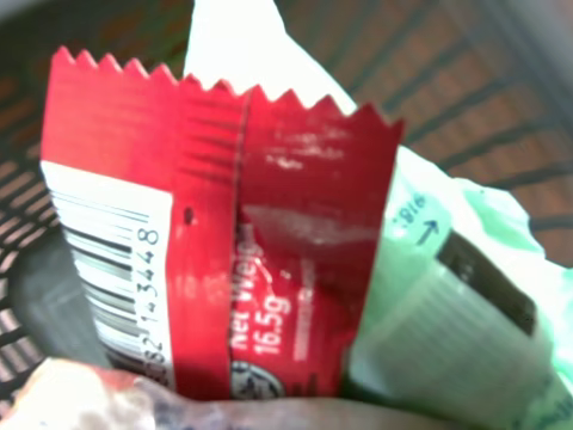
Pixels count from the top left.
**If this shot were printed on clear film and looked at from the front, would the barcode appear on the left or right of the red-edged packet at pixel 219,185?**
Left

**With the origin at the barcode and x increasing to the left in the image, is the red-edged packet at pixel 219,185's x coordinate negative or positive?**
Negative

